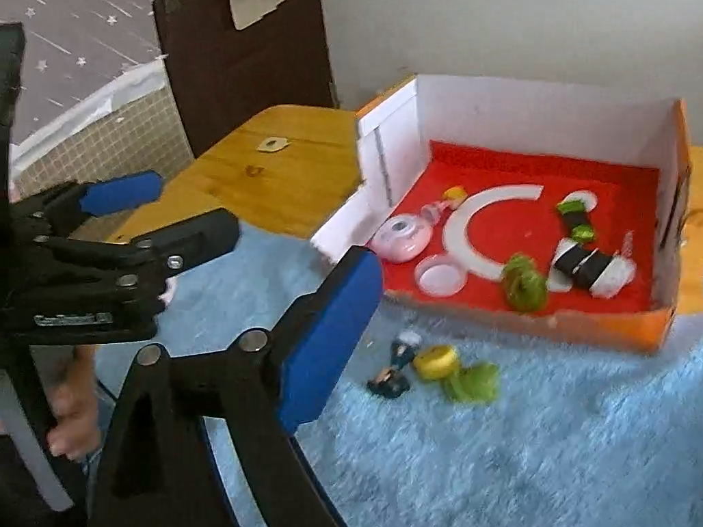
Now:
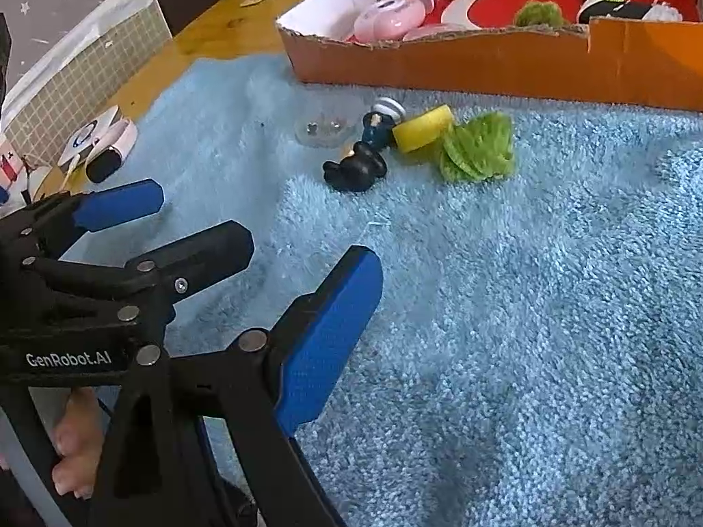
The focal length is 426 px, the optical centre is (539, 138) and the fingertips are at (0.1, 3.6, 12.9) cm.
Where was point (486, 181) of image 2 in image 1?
[480, 403]
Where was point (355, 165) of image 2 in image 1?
[388, 384]
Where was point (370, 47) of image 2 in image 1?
[391, 293]
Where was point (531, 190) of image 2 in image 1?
[509, 411]
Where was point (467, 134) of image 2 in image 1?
[467, 378]
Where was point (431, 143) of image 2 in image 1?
[442, 378]
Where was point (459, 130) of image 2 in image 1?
[462, 375]
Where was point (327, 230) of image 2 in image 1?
[372, 425]
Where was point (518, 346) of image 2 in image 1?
[498, 507]
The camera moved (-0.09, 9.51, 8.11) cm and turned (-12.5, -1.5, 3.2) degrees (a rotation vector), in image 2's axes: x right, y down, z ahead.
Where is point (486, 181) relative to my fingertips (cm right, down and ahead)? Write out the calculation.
In image 1: (480, 403)
Lens distortion: too large to triangulate
Depth by eye ≈ 17.7 cm
Right of the camera = (x - centre x) · depth / focal length = (486 - 539) · 17.7 / 426 = -2.2 cm
Down from the camera = (y - centre y) · depth / focal length = (181 - 138) · 17.7 / 426 = 1.8 cm
From the fingertips = (right, down, depth) - fingertips = (-2.2, 1.8, 17.7) - (0.1, 3.6, 12.9) = (-2.3, -1.8, 4.8) cm
Would closing now pinch that exact spot? no
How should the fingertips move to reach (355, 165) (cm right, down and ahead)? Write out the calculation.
In image 1: (388, 384)
Lens distortion: too large to triangulate
Depth by eye ≈ 16.8 cm
Right of the camera ≈ -7.8 cm
Down from the camera ≈ 1.1 cm
From the fingertips = (right, down, depth) - fingertips = (-7.8, 1.1, 16.8) - (0.1, 3.6, 12.9) = (-7.9, -2.5, 3.9) cm
Would closing now pinch that exact spot? no
